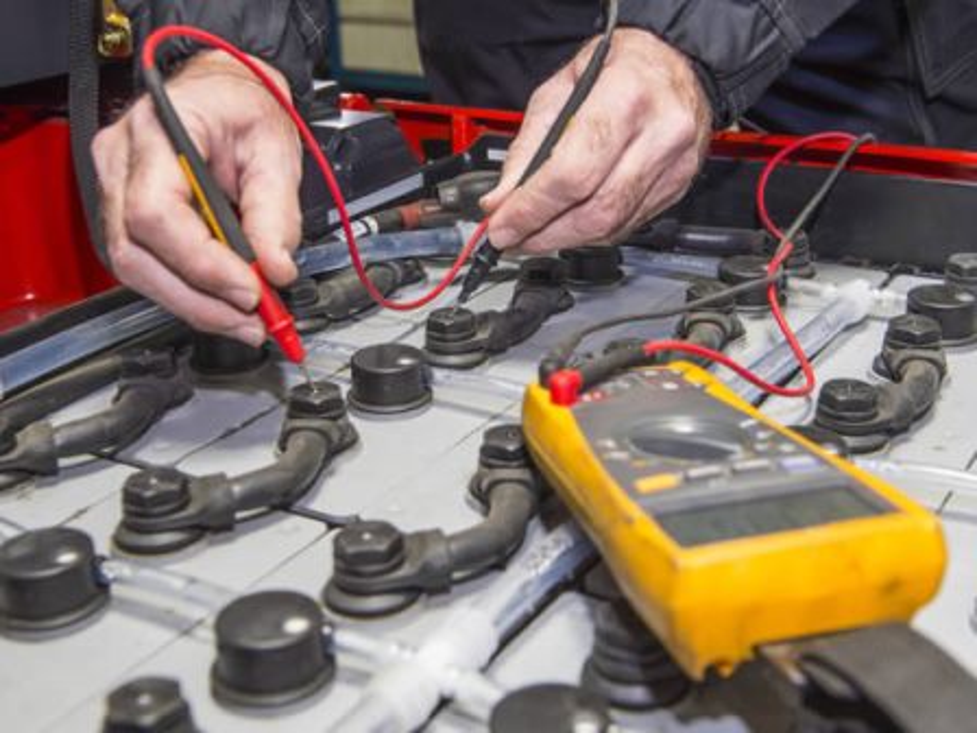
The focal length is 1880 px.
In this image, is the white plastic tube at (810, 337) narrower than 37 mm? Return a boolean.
true
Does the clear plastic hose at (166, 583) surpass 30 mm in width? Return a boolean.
false
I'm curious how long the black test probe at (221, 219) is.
About 164 mm, I think.
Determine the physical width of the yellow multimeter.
Somewhere near 89 mm.
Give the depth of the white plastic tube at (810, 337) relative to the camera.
981 mm from the camera.
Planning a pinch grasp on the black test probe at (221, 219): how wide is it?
I'd estimate 13 mm.
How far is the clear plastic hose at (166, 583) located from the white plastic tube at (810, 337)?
About 381 mm.
